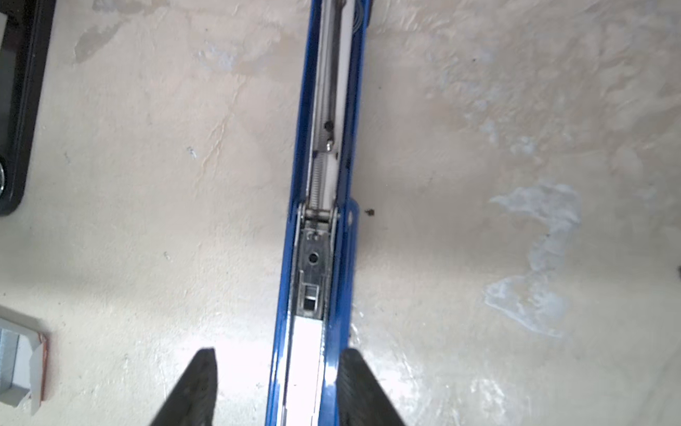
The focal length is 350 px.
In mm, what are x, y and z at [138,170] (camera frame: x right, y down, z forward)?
(-109, -21, 171)

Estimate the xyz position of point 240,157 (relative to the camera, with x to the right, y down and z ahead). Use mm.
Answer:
(-50, -26, 168)

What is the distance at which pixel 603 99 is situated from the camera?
0.158m

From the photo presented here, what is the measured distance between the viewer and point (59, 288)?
18.1 centimetres

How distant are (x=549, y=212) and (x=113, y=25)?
22.8 cm

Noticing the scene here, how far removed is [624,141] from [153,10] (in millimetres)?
221

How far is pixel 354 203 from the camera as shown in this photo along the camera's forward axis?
163 millimetres

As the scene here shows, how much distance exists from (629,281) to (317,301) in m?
0.123

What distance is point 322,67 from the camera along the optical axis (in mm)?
145

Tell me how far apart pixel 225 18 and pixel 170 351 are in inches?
6.48

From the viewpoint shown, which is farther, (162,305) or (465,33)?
(162,305)

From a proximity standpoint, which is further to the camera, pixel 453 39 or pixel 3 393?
pixel 3 393

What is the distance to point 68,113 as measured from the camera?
0.170m

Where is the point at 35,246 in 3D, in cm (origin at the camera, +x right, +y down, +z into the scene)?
(-17.9, 2.0, 17.9)

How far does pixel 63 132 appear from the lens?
172mm

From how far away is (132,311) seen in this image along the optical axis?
17.9 centimetres

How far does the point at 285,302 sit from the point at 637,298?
138mm

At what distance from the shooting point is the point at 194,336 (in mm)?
178

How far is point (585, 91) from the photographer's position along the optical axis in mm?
158

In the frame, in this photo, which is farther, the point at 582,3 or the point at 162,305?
the point at 162,305

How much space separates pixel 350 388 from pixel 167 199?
0.439ft
